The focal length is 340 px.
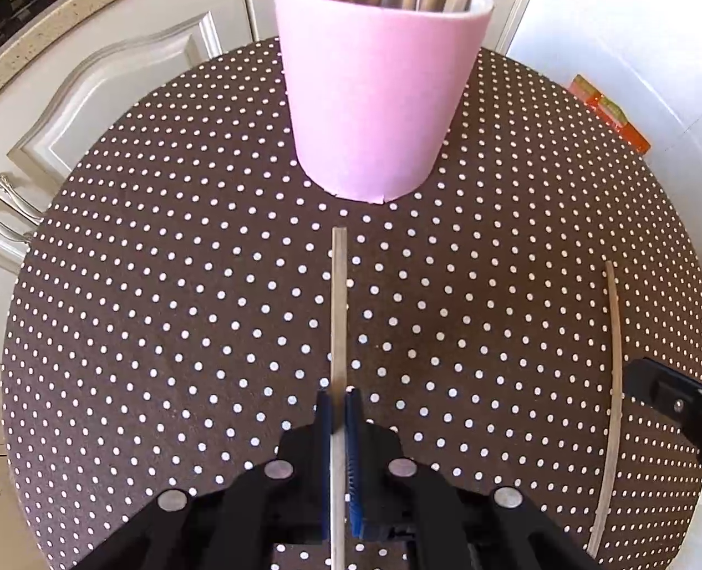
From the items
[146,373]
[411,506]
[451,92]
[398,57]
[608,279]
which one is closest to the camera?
[411,506]

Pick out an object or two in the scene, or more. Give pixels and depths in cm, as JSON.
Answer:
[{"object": "pale flat stick", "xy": [340, 289], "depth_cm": 13.7}, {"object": "round counter", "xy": [164, 305], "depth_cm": 15.1}, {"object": "pink cup", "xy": [376, 93], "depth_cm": 10.2}, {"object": "thin wooden stick", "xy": [614, 388], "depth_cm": 14.9}]

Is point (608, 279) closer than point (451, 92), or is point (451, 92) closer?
point (451, 92)

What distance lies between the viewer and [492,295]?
162 millimetres

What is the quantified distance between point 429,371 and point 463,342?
0.88 inches

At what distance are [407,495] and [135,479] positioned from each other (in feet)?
0.457

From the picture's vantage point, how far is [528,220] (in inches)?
6.97

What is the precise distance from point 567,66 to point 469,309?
2.904 feet

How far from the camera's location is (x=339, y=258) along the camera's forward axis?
0.141 m

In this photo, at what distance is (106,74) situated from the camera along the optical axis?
0.862 feet

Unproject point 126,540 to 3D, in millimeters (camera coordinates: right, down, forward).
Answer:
(-45, 50, 43)

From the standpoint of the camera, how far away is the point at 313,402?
0.464 ft

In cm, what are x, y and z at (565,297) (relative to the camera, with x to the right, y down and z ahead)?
(12.1, 0.4, 16.4)

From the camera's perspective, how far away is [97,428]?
128 millimetres

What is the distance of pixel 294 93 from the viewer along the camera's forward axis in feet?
0.398

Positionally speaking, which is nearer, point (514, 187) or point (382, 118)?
point (382, 118)

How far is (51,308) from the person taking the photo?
146mm

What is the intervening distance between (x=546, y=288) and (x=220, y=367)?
6.75 inches
